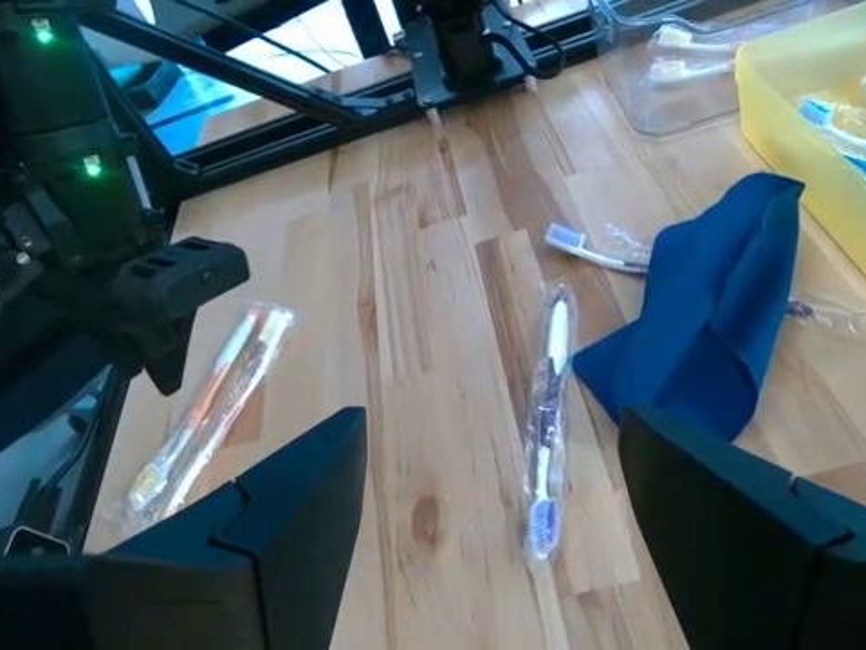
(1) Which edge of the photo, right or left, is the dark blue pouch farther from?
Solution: left
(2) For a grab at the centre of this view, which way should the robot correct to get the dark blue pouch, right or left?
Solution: right
